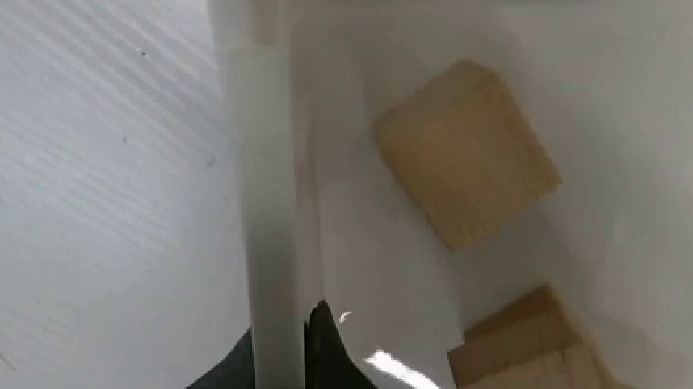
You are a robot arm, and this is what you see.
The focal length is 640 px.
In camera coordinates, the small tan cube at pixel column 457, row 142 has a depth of 6 inches.
